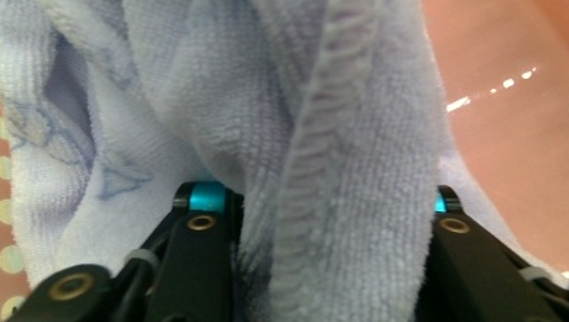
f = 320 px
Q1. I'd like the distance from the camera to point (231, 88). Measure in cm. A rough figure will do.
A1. 7 cm

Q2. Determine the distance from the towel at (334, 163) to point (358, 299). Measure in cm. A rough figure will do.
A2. 3 cm

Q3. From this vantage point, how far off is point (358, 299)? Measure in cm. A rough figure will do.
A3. 6 cm

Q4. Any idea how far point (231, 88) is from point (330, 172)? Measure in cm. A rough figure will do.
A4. 3 cm

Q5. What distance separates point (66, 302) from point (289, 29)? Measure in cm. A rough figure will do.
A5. 6 cm

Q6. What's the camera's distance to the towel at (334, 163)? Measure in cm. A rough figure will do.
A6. 6 cm

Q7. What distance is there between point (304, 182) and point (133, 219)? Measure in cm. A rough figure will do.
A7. 6 cm

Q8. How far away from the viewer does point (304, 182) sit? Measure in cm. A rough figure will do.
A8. 6 cm

